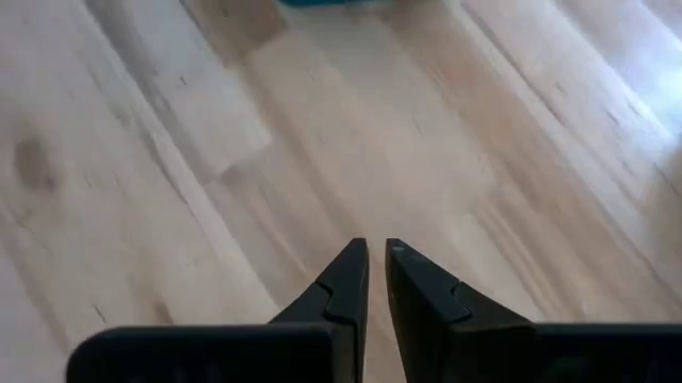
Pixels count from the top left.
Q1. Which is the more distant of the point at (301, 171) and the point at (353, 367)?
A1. point at (301, 171)

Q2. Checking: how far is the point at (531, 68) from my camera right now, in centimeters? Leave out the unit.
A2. 19.4

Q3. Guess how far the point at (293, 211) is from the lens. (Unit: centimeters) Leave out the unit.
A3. 17.8

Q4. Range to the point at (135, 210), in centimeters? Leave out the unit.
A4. 17.6

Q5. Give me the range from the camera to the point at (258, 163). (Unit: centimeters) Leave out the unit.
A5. 18.1

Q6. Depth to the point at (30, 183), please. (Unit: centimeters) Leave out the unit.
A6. 17.7

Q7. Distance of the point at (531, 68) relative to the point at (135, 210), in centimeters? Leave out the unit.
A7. 22.7

